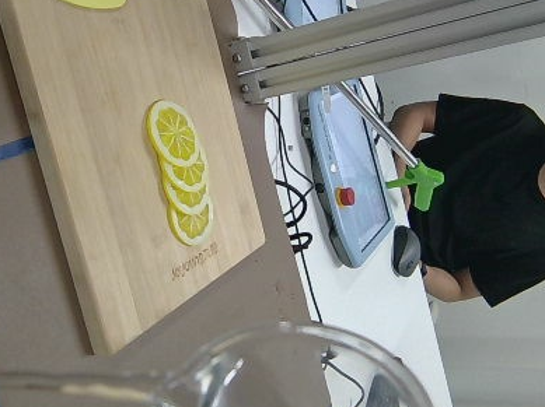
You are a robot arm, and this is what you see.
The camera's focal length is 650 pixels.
1. Not the pixel distance, the real one: how far is the surface at (219, 0) from the surface at (142, 31)? A rough figure will do.
approx. 15 centimeters
2. Not the pixel distance, the real one: how far is the surface at (356, 305) from the surface at (540, 245)? A rough figure will do.
approx. 74 centimeters
3. Not the pixel distance, the real one: how far is the surface at (322, 84) from the surface at (454, 244)? A rough figure will do.
approx. 121 centimeters
4. Is the surface at (287, 88) farther from the camera than the surface at (454, 244)?
nope
